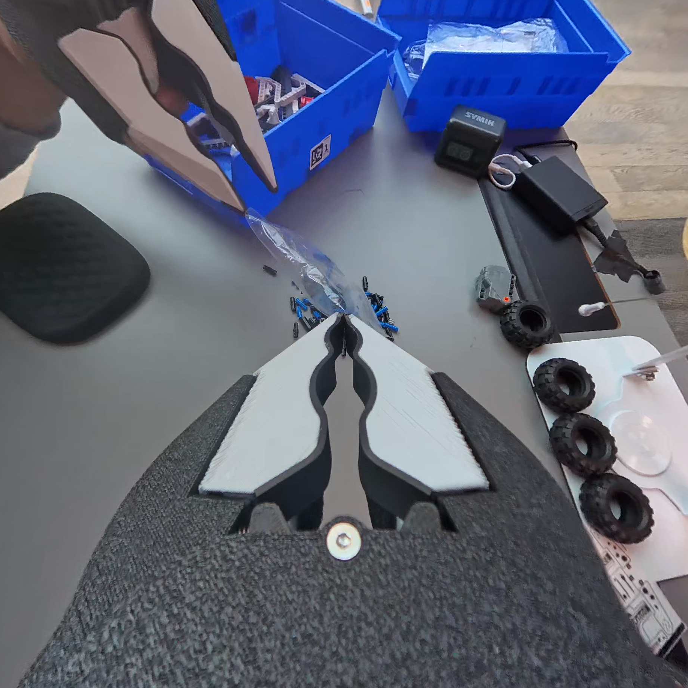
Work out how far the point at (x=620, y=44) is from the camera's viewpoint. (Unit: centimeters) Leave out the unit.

40.1

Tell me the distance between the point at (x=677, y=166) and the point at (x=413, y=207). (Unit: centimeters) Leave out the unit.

212.8

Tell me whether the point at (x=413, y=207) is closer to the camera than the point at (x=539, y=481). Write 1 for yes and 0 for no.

0

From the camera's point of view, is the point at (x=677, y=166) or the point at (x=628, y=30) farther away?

point at (x=628, y=30)

